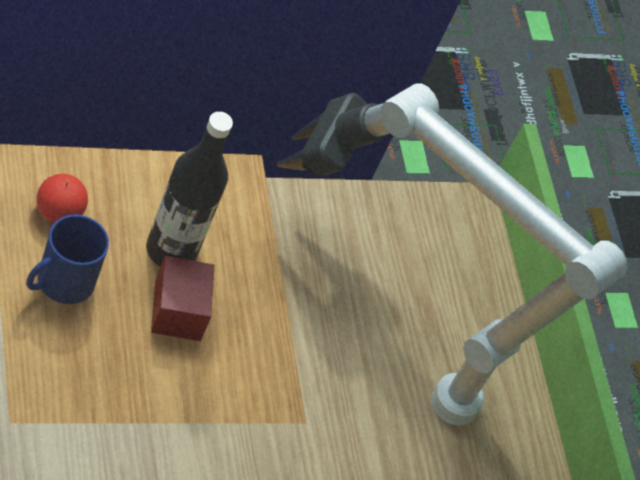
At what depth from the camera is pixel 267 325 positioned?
2.90m

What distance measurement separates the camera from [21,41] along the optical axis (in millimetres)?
3254

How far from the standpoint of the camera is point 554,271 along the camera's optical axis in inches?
116.31

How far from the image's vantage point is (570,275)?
8.373 ft

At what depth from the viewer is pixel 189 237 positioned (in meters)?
2.84

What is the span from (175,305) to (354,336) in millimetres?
285

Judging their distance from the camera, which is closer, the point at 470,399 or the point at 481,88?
the point at 470,399

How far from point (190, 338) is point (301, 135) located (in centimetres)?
33.2

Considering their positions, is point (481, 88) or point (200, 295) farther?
point (481, 88)

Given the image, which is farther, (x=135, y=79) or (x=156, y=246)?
(x=135, y=79)

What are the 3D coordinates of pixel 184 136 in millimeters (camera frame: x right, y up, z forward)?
(-234, 179, 3541)

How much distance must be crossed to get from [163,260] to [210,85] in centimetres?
65.8

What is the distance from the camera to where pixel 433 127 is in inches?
105.29

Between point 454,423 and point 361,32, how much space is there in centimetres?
79.0

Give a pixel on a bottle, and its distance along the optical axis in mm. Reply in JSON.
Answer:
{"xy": [191, 196], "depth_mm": 2765}

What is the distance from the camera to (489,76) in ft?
13.63

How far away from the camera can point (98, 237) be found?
2810 millimetres

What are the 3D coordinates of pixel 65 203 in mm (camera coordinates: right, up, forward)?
(-354, 51, 2849)
